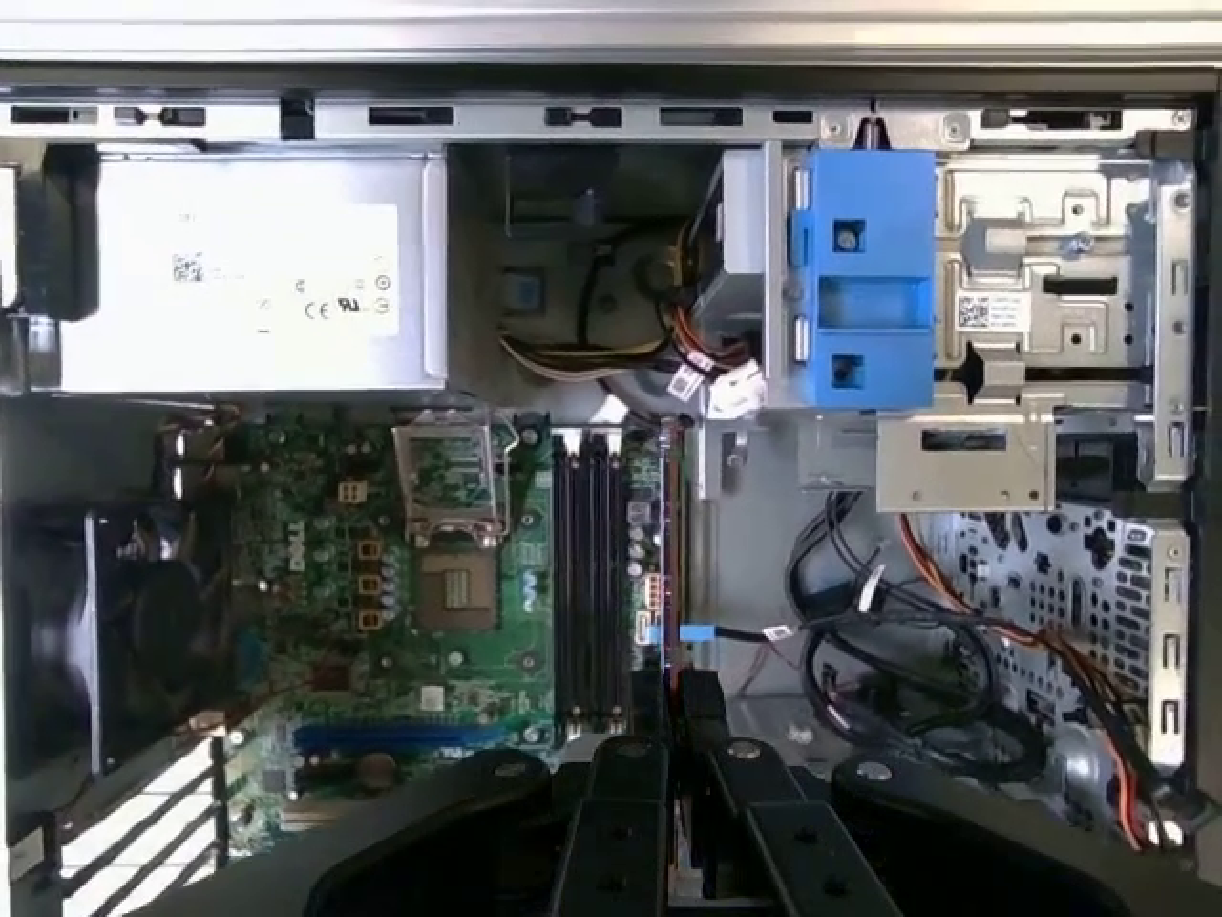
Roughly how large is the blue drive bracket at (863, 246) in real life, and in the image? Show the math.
True size ≈ 8.2 cm
Opposite edges: (863, 149), (863, 409)
Size in pixels = 409 - 149 = 260 px
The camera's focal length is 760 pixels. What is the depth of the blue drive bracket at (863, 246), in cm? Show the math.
Depth = focal length · true size / size in pixels = 760 · 8.2 / 260 = 24.0 cm
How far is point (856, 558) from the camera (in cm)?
38.2
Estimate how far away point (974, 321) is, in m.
0.246
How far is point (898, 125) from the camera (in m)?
0.239
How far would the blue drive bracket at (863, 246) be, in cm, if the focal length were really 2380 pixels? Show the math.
Depth = focal length · true size / size in pixels = 2380 · 8.2 / 260 = 75.1 cm
